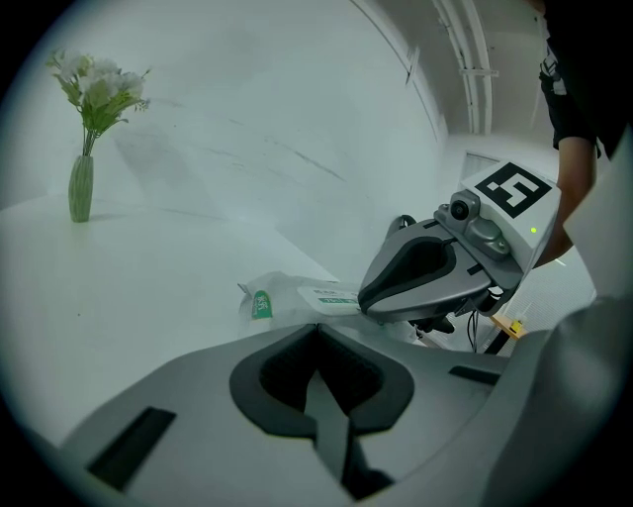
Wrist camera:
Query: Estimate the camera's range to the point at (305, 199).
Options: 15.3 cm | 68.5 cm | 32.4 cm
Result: 68.5 cm
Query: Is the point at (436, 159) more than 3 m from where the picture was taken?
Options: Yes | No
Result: No
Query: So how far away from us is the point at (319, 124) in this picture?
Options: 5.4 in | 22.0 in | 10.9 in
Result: 22.0 in
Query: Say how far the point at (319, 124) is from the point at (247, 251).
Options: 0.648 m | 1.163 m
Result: 0.648 m
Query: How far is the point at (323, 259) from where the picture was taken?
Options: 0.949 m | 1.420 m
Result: 0.949 m
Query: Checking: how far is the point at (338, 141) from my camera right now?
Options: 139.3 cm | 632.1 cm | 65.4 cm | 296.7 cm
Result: 65.4 cm
